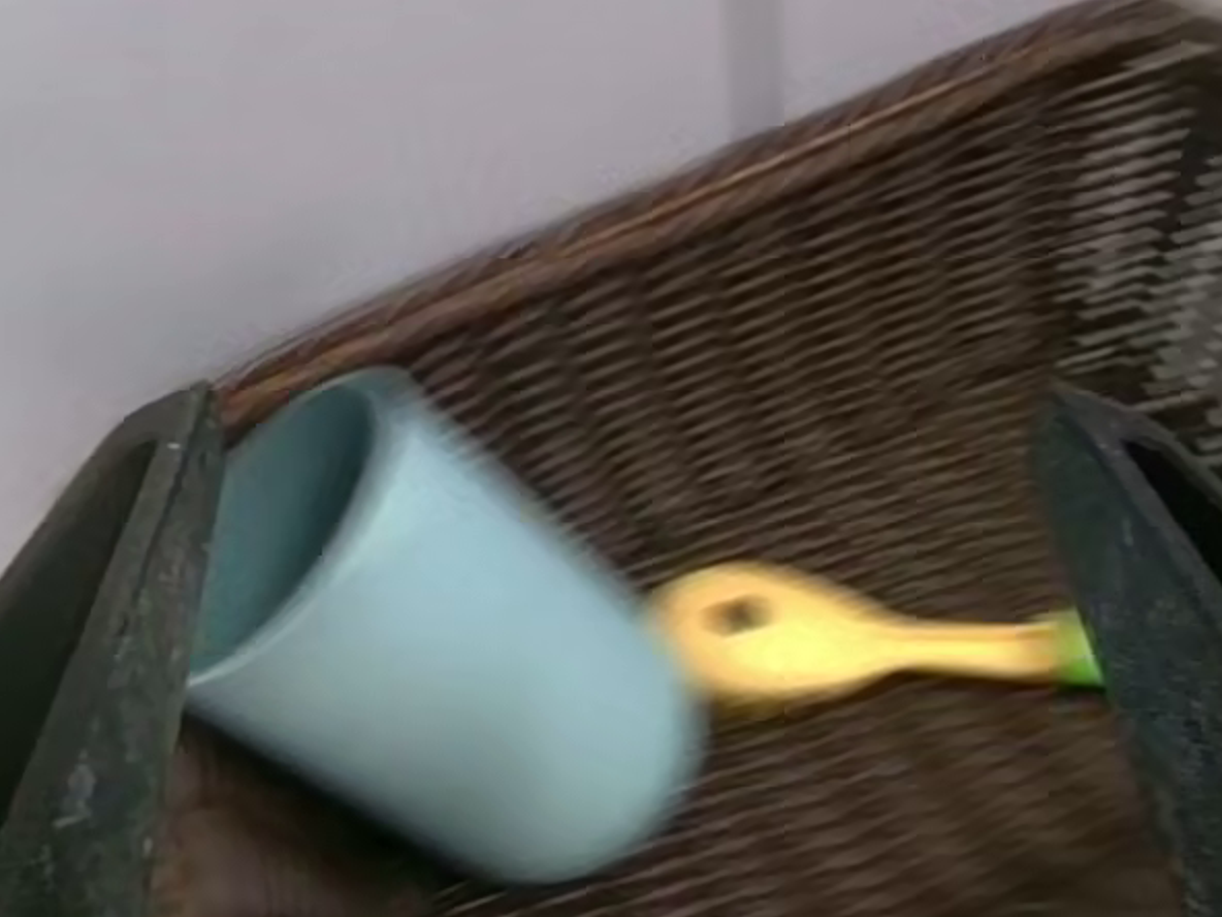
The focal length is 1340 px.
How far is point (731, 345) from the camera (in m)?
0.33
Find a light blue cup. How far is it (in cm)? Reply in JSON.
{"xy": [432, 661], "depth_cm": 24.7}
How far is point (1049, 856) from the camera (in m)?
0.30
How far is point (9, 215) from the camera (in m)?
0.25
